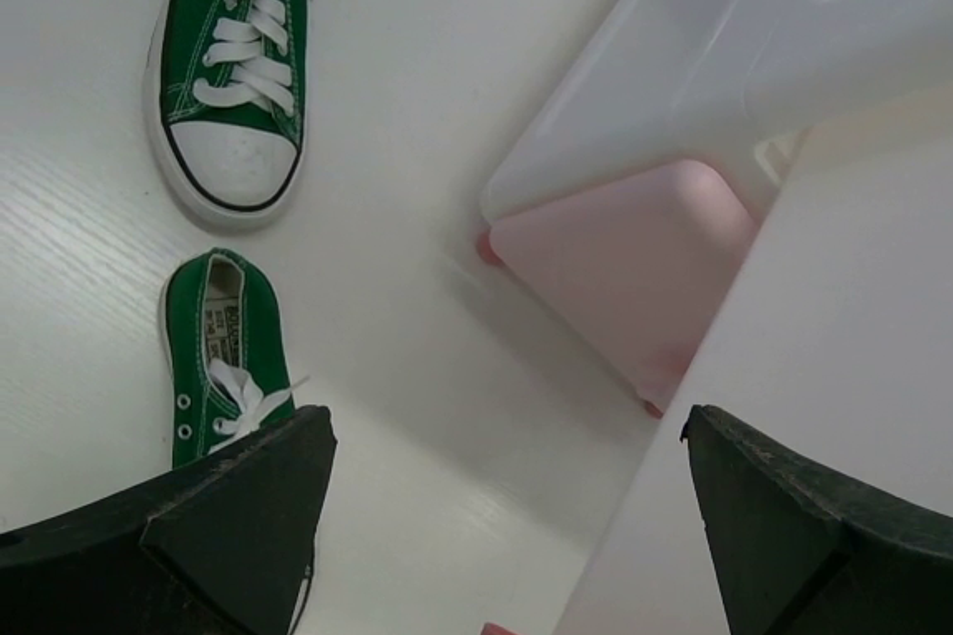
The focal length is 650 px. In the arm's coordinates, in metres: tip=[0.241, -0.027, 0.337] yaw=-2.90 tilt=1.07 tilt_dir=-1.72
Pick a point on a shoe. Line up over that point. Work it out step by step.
Shoe: pixel (226, 65)
Going straight down, the gripper lands at: (236, 400)
Gap right in the image ~ -0.020 m
Gap up in the image ~ 0.191 m
Image right, in the arm's axes = (cos(yaw), sin(yaw)) = (cos(-2.90), sin(-2.90)) = (-0.971, -0.239)
Image up, in the arm's axes = (-sin(yaw), cos(yaw)) = (0.239, -0.971)
Move = gap right * image right + gap up * image up = -0.020 * (-0.971, -0.239) + 0.191 * (0.239, -0.971) = (0.065, -0.181) m
Target = tip + move = (0.241, -0.027) + (0.065, -0.181) = (0.306, -0.208) m
Distance to move = sqrt(0.065**2 + (-0.181)**2) = 0.192 m
Lined up before moving (within 0.02 m)? 0.192 >= 0.02, so no
